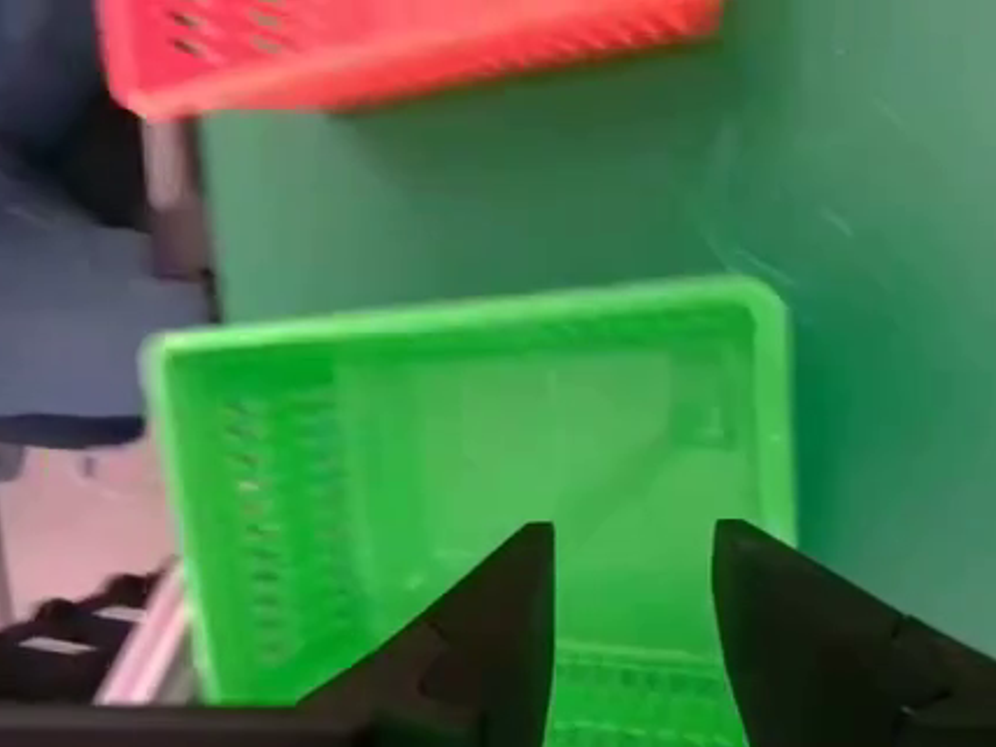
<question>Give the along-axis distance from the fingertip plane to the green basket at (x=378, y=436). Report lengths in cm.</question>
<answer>about 13.3 cm</answer>
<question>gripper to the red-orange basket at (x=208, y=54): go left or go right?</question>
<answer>left</answer>
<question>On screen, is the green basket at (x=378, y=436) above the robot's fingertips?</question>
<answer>yes</answer>
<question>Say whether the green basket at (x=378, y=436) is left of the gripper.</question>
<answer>yes</answer>
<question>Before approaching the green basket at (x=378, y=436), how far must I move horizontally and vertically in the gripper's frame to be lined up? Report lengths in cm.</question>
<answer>left: 6.9 cm, down: 3.6 cm</answer>
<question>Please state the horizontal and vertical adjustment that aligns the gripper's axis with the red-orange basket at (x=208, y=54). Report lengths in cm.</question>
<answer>left: 10.1 cm, up: 7.6 cm</answer>
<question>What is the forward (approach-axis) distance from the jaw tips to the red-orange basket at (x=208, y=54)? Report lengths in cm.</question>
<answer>about 12.0 cm</answer>
